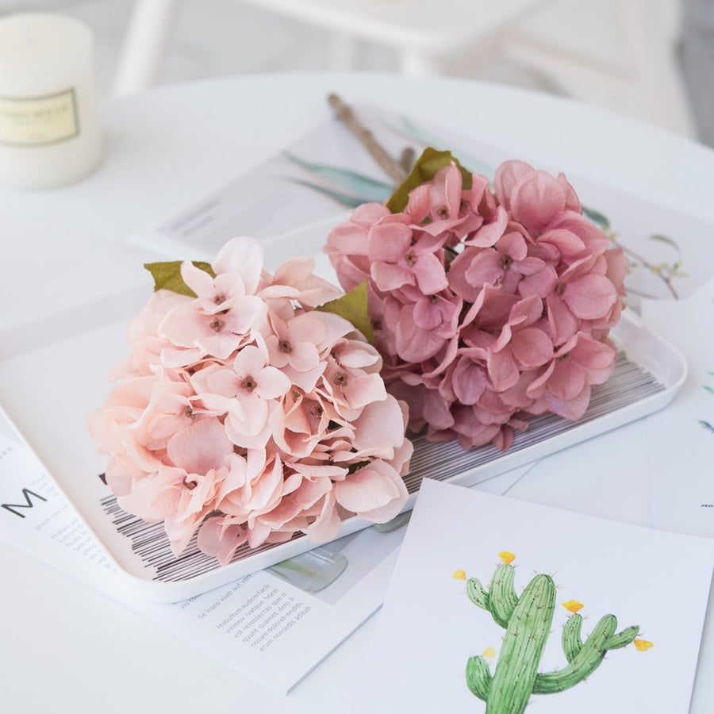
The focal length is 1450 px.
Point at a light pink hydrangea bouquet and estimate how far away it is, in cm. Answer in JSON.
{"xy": [249, 409], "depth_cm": 68.2}
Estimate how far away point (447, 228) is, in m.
0.73
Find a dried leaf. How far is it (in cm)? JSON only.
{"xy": [174, 275], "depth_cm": 73.4}
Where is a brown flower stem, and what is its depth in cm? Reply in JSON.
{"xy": [366, 139], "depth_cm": 104.8}
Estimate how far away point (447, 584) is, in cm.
71.1
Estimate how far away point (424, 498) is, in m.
0.75
